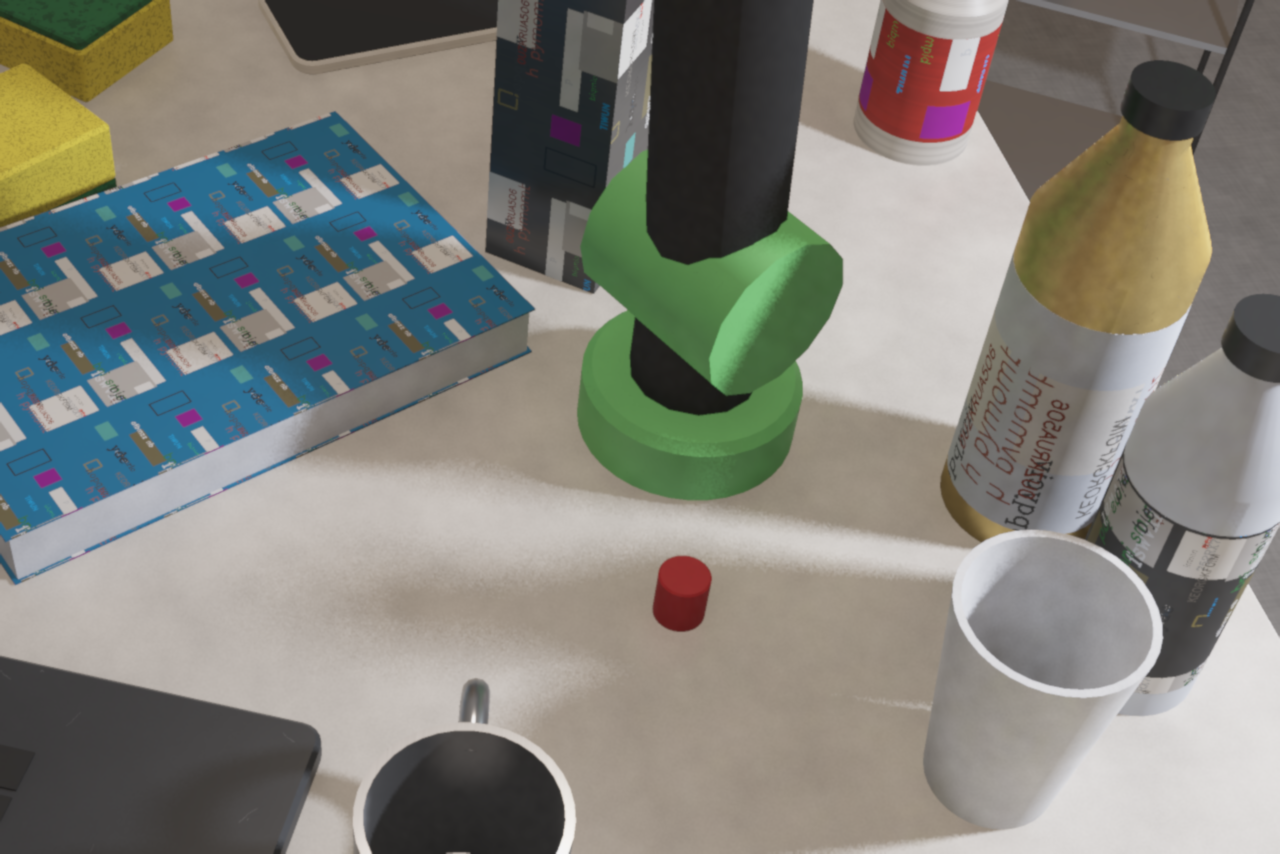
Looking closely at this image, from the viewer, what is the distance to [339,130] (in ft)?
2.899

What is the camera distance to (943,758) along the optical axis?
0.666 metres

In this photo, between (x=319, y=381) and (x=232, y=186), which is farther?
(x=232, y=186)

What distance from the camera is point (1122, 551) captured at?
0.671 metres

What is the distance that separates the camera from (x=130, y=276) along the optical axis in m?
0.798

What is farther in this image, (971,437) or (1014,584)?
(971,437)

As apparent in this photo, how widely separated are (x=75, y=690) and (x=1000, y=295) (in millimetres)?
381

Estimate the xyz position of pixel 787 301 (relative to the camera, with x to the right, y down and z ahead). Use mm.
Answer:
(58, -49, 717)

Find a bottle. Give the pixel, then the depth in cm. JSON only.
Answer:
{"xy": [1085, 317], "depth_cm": 67.8}

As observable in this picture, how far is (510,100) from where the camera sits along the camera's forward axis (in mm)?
805

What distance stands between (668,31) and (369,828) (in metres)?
0.286

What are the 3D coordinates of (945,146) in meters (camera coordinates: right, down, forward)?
(0.159, -0.146, 0.950)

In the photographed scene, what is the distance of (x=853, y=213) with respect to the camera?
3.027ft

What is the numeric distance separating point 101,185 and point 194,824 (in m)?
0.361

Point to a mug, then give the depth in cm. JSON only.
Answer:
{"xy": [464, 791], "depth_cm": 61.6}

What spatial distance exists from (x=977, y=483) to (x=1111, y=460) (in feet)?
0.182

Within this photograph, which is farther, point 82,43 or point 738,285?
point 82,43

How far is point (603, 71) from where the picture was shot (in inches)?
30.43

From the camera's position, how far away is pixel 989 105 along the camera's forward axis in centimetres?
244.9
